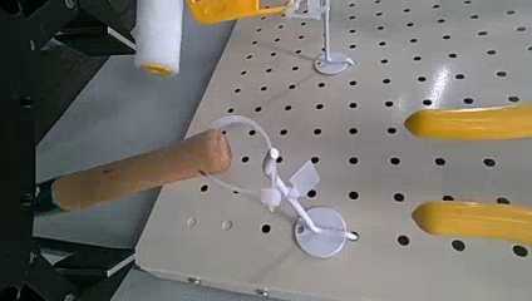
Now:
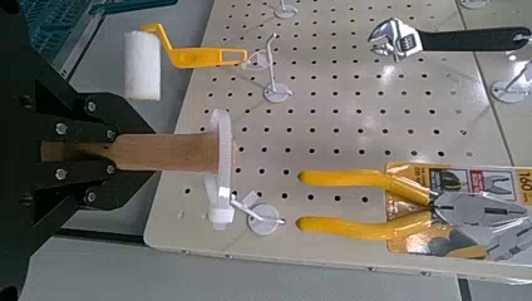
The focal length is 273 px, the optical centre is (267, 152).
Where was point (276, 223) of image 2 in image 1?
[343, 239]
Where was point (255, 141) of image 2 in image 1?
[303, 121]
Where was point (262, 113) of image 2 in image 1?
[313, 88]
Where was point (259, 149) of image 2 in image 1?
[309, 132]
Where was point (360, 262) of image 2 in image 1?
out of view
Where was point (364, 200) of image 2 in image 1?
[500, 203]
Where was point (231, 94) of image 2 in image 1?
[270, 70]
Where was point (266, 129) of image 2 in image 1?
[319, 106]
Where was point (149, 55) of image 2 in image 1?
[167, 13]
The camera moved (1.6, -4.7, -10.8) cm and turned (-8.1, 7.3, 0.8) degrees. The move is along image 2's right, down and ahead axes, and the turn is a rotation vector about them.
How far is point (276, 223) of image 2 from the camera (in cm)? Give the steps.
Same point in image 1: (343, 239)
Lens distortion: small
With the camera's turn undone = (343, 239) rotated by (8.1, -7.3, -0.8) degrees = (306, 196)
Parallax in x = 306 - 276 = 30 px
Pixels from centre = 306 - 267 = 39 px
Depth = (focal length · move right - pixels from centre · move ahead) / parallax = (273 · 1.6 - 39 · (-10.8)) / 30 = (436.8 - (-421.2)) / 30 = 858 / 30 = 28.6 cm
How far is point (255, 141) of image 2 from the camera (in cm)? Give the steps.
Same point in image 1: (303, 121)
Lens distortion: small
With the camera's turn undone = (303, 121) rotated by (8.1, -7.3, -0.8) degrees = (268, 81)
Parallax in y = 81 - 141 = -60 px
Pixels from centre = 81 - 152 = -71 px
Depth = (focal length · move down - pixels from centre · move ahead) / parallax = (273 · (-4.7) - (-71) · (-10.8)) / (-60) = (-1283.1 - 766.8) / (-60) = -2049.9 / (-60) = 34.2 cm
